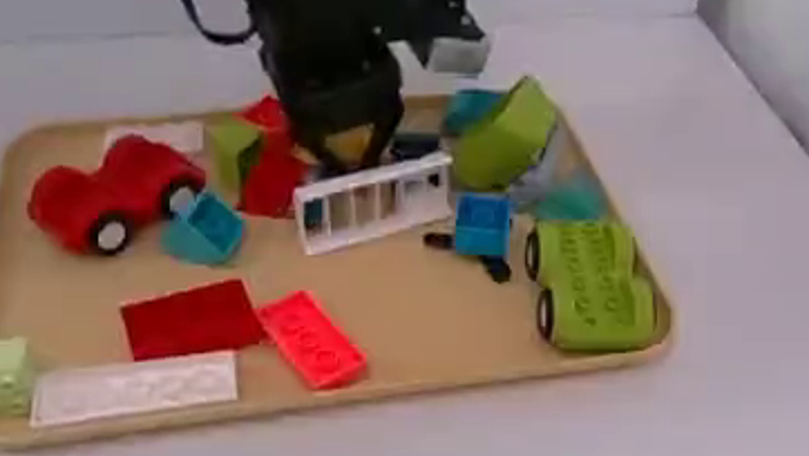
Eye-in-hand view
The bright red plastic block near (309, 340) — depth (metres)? 0.460 m.
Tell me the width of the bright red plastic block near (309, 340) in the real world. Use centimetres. 3.0 cm.
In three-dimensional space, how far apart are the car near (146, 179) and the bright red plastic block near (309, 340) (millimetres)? 155 mm.
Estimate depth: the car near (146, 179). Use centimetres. 52.2 cm.
